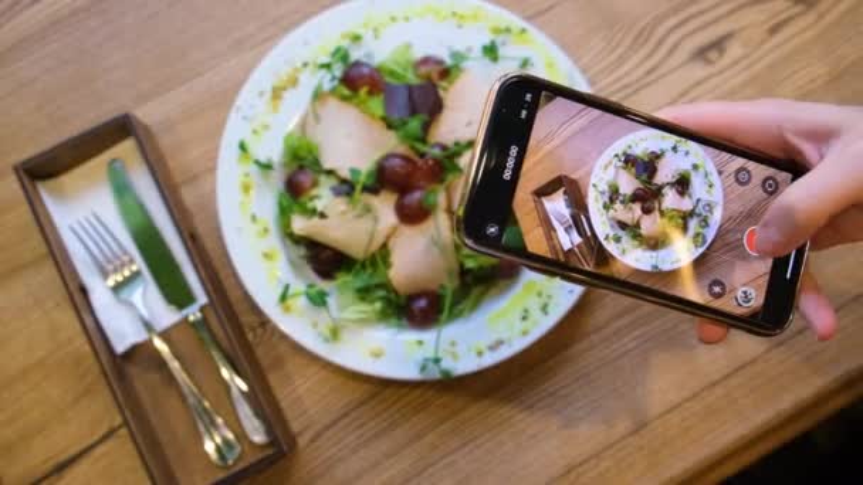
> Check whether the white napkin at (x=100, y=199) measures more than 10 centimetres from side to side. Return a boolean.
false
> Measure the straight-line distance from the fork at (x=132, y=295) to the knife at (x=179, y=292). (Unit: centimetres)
~2.8 centimetres
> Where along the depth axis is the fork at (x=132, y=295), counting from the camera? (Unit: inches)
Roughly 26.2 inches from the viewpoint.
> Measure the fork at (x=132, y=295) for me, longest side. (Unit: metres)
About 0.164 metres.
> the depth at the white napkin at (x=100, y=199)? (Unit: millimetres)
Around 681 millimetres.
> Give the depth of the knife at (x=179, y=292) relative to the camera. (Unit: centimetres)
Roughly 66.3 centimetres from the viewpoint.
